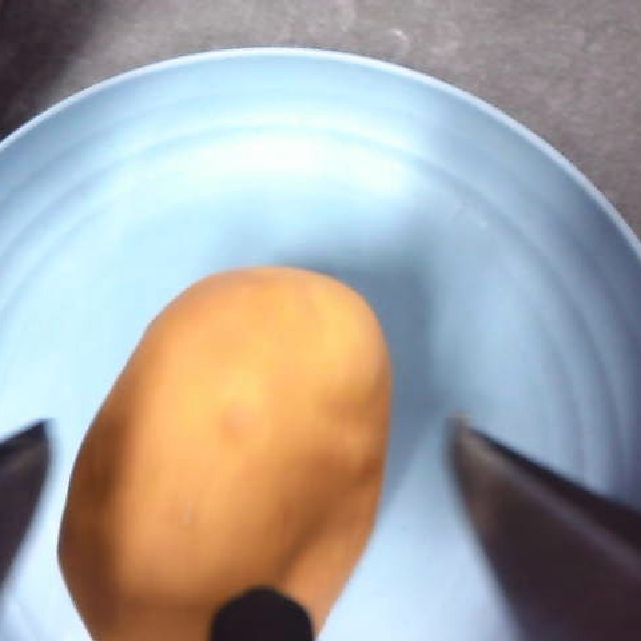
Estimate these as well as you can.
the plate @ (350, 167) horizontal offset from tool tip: 0.027 meters right
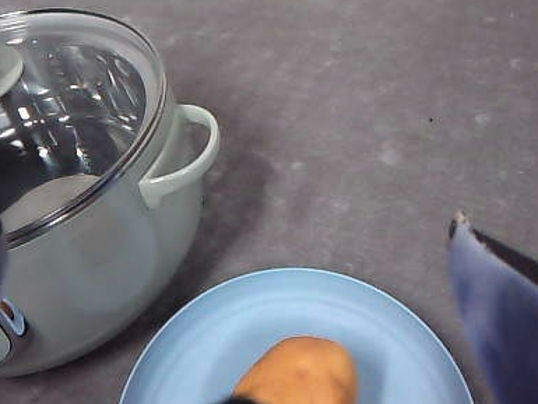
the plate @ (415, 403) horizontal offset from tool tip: 0.107 meters right
